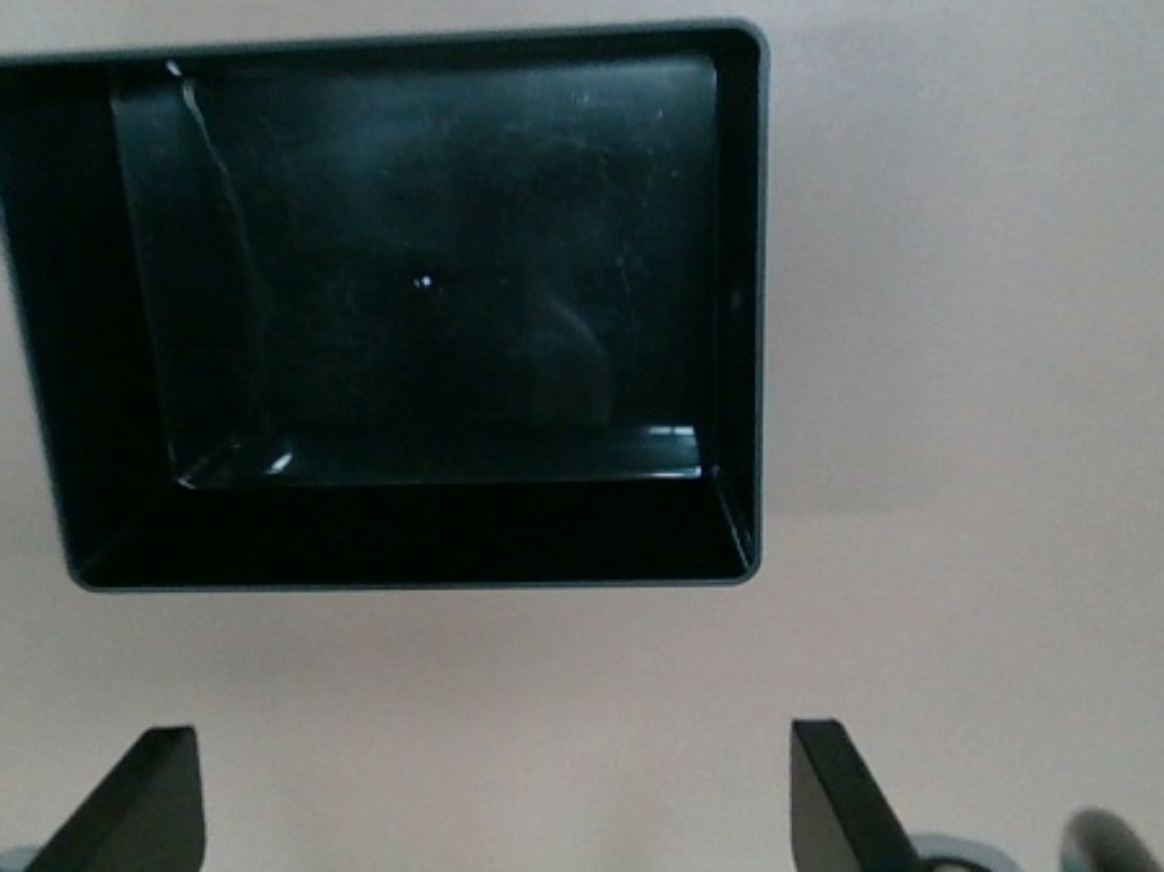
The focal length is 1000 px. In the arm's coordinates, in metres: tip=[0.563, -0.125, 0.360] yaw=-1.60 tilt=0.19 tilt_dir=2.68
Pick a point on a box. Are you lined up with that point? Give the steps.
Box: pixel (743, 296)
Where the gripper would land: (590, 288)
Error right in the image: about 0.071 m
Error up in the image: about 0.009 m
Image right, in the arm's axes = (cos(yaw), sin(yaw)) = (cos(-1.60), sin(-1.60)) = (-0.029, -1.000)
Image up, in the arm's axes = (-sin(yaw), cos(yaw)) = (1.000, -0.029)
Move = error right * image right + error up * image up = 0.071 * (-0.029, -1.000) + 0.009 * (1.000, -0.029) = (0.007, -0.071) m
Goal = tip + move = (0.563, -0.125) + (0.007, -0.071) = (0.570, -0.196) m
Distance to move = sqrt(0.007^2 + (-0.071)^2) = 0.071 m
Lined up (within 0.02 m)? 0.071 >= 0.02, so no
